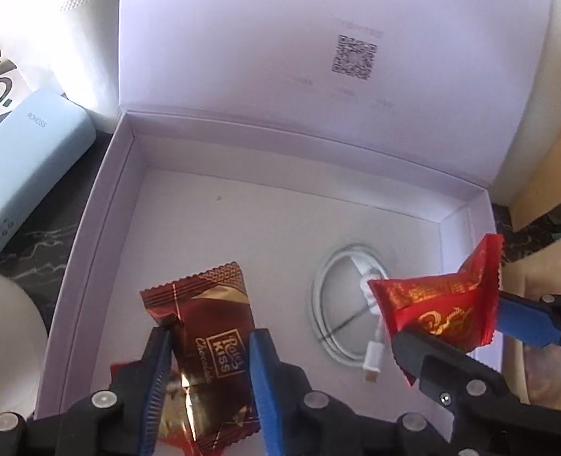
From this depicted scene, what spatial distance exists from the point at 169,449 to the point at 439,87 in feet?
0.751

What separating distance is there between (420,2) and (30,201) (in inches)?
9.55

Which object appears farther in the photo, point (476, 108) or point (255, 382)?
point (476, 108)

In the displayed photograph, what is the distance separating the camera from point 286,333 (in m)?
0.174

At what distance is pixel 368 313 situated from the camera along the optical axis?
7.20 inches

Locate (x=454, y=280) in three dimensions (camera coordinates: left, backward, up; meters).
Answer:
(-0.072, -0.120, -0.020)

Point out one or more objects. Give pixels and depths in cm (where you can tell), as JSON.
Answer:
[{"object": "paper roll", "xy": [60, 9], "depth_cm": 10.4}, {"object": "white box", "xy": [93, 246], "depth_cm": 13.6}, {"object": "dark red chocolate wrapper", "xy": [205, 332], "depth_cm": 11.0}, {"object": "coiled white cable", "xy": [345, 326]}, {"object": "light blue case", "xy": [6, 175], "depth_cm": 15.1}]

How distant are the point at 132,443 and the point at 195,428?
0.050 meters

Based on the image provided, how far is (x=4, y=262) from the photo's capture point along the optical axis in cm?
15.6

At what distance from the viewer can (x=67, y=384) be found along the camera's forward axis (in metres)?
0.113

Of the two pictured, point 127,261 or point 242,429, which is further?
point 127,261

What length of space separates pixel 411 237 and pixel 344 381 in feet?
0.338

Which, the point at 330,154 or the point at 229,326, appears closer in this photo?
the point at 229,326

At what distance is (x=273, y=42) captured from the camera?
0.131 m

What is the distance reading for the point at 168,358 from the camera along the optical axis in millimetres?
96

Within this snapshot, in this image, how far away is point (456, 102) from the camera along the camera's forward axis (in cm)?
14.5

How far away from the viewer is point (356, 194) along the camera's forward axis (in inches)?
7.98

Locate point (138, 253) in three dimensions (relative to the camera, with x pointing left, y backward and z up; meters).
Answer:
(0.079, -0.174, -0.014)
